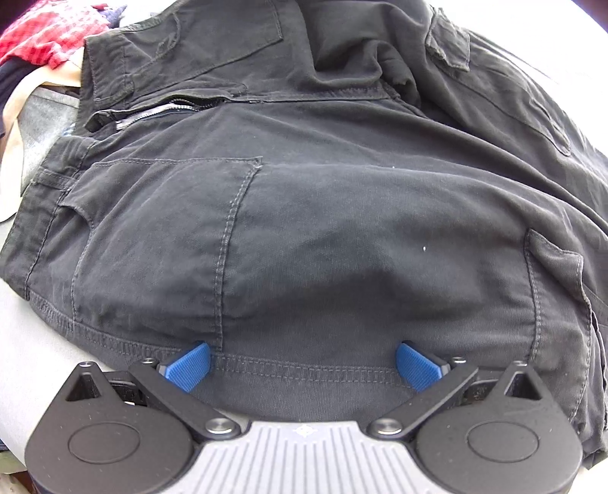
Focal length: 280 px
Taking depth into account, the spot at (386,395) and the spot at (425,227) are 9.6cm apart.
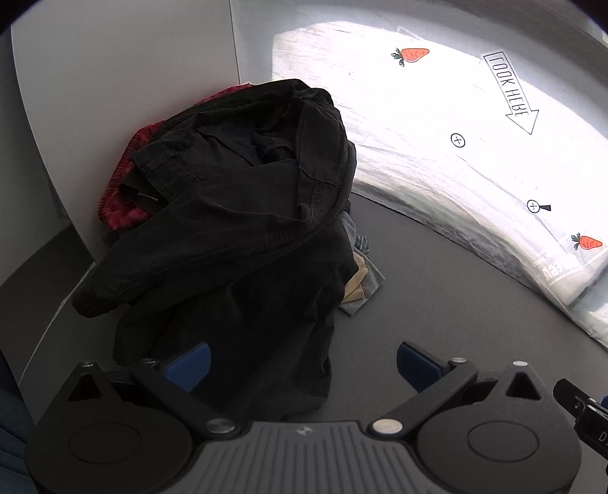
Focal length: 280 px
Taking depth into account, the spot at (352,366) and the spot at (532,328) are 30.9cm apart.
